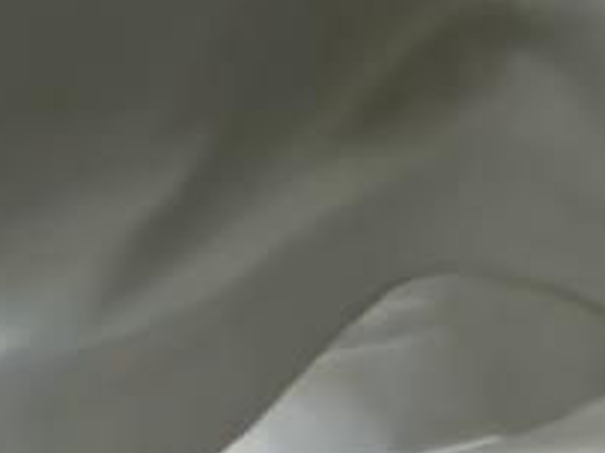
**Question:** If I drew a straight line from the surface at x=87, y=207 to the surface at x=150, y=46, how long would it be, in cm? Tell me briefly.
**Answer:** Just about 1.9 centimeters.

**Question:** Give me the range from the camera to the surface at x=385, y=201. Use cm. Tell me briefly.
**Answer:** Depth: 12.2 centimeters.

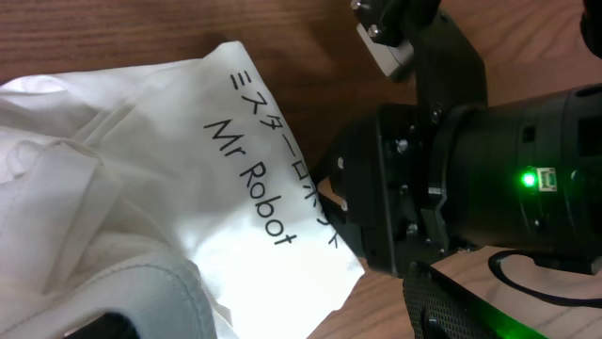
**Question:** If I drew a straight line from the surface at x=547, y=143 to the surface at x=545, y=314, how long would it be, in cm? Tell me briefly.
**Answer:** Just about 26.7 centimeters.

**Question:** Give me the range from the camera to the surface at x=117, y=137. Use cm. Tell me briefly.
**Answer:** Depth: 16.7 centimeters.

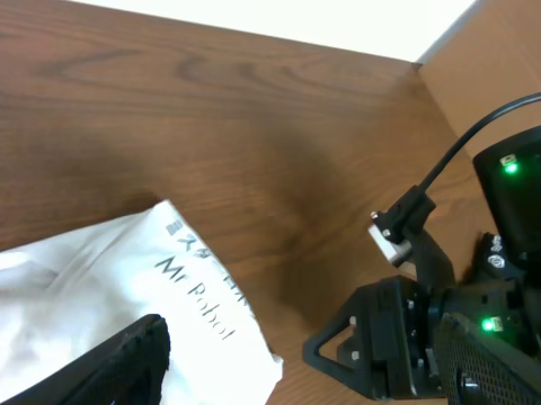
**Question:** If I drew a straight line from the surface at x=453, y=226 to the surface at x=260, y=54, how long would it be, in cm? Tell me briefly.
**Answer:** Just about 39.6 centimeters.

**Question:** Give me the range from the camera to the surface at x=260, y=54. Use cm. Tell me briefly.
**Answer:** Depth: 53.1 centimeters.

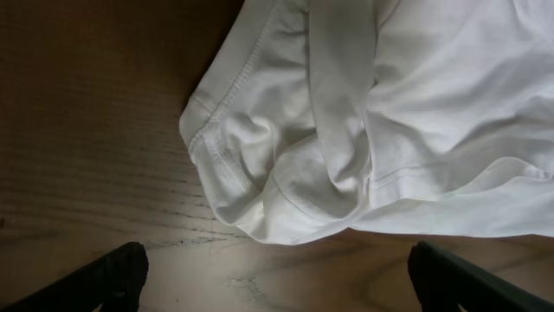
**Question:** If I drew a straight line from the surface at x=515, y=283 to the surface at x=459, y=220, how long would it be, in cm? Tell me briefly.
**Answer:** Just about 13.5 centimeters.

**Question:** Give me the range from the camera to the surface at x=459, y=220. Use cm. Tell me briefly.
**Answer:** Depth: 21.2 centimeters.

